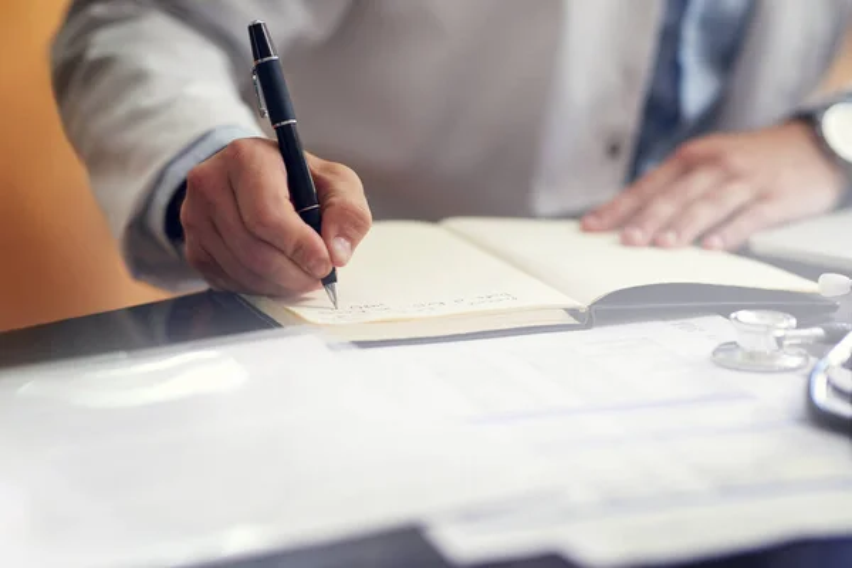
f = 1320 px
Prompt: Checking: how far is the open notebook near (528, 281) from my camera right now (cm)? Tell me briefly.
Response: Roughly 64.8 centimeters.

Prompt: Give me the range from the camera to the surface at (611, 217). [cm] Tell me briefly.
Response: 80.1 centimeters or so.

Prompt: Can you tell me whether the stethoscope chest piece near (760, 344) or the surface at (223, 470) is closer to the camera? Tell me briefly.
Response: the surface at (223, 470)

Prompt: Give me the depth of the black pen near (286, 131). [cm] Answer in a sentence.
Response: I'd estimate 62.4 centimeters.

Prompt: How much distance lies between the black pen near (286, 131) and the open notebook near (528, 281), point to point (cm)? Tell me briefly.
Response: Straight line: 13.9 centimeters.

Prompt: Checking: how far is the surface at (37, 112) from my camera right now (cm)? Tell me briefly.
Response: Looks like 76.6 centimeters.

